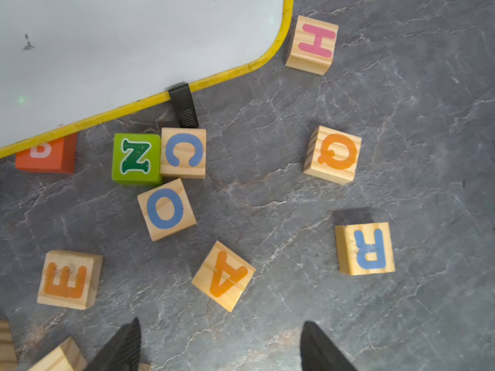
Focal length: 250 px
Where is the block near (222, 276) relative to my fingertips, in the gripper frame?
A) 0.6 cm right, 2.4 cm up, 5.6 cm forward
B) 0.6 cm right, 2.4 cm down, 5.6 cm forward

B)

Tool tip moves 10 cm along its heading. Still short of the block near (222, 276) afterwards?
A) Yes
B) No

B)

